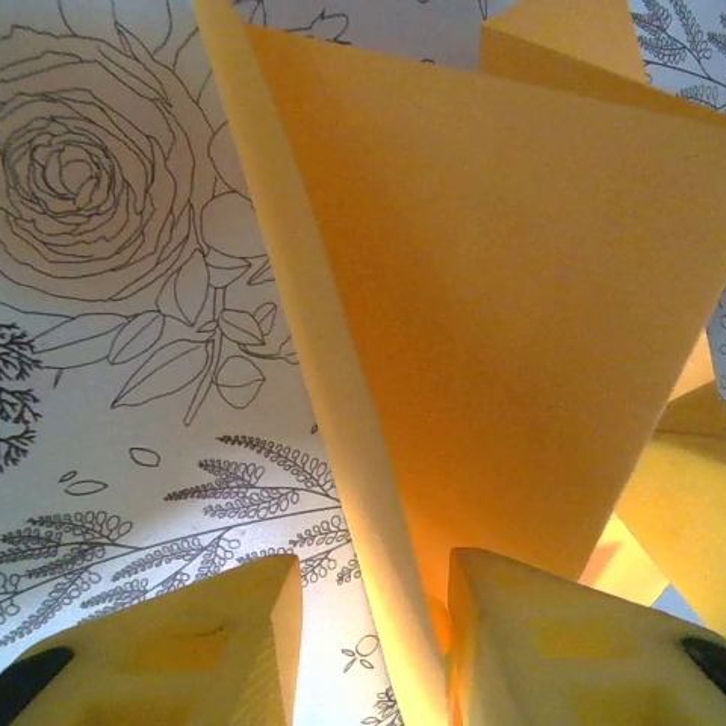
Question: Need depth of the partly orange-yellow paper at (505, 242) from the camera.
Answer: approx. 9.6 centimetres

Question: in gripper frame, up/down to the partly orange-yellow paper at (505, 242)?
Answer: up: 4.8 centimetres

Question: Should the end effector go left or right so it's aligned with the partly orange-yellow paper at (505, 242)?
Answer: right

